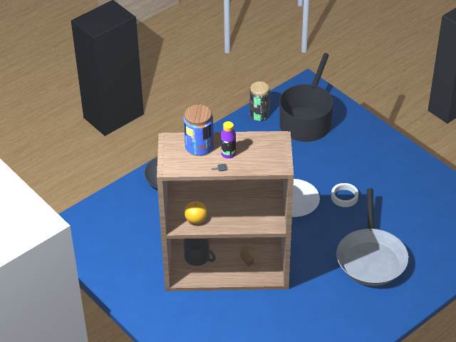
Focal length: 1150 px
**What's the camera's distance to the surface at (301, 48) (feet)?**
about 18.8 feet

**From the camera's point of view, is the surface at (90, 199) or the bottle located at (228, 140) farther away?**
the surface at (90, 199)

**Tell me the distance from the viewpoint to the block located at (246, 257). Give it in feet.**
about 12.7 feet

